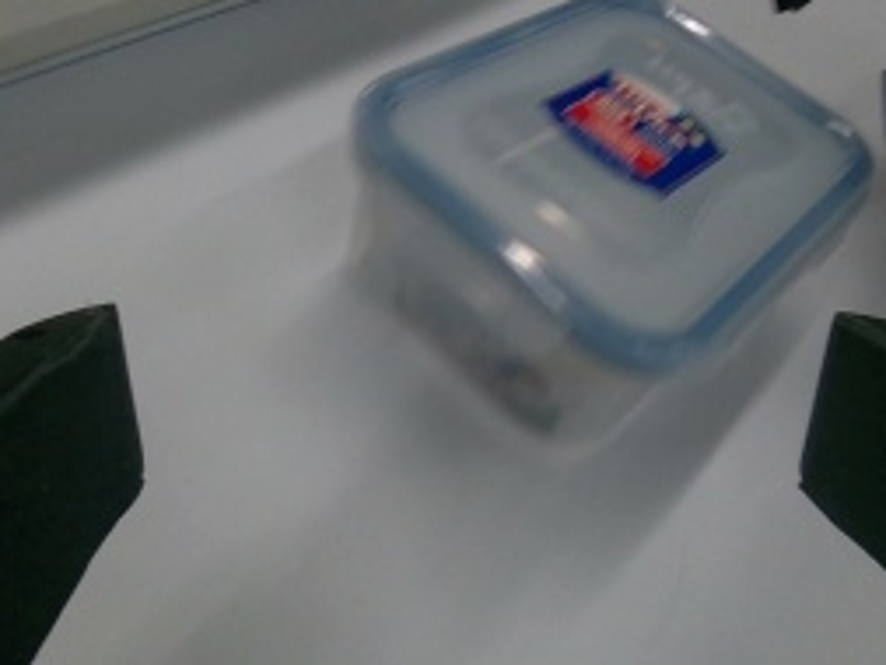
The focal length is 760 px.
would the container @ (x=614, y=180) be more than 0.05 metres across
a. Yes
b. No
a
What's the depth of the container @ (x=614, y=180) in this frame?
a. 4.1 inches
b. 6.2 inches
b
